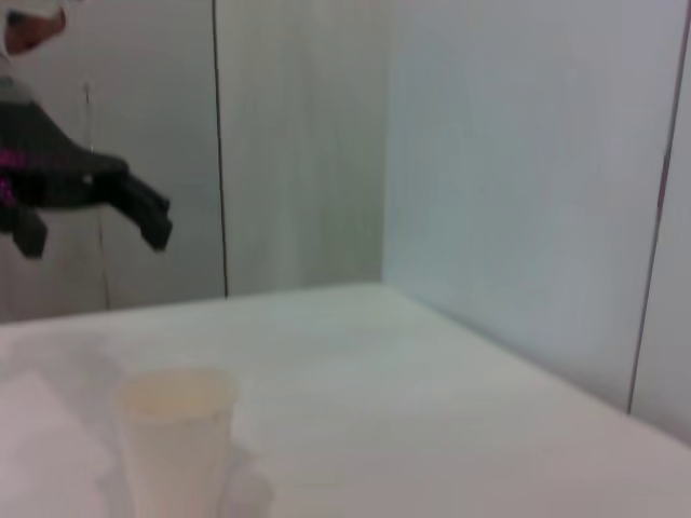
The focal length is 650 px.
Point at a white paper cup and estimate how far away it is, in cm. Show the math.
Pixel: (175, 437)
Edge pixels: (121, 442), (230, 442)
Apparent size = 230 − 121 = 109 px
True size ≈ 6.3 cm
Depth = focal length × true size / apparent size = 650 × 6.3 / 109 = 37.6 cm
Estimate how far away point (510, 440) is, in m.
0.526
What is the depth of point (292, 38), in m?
1.453
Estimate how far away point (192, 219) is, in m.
1.911
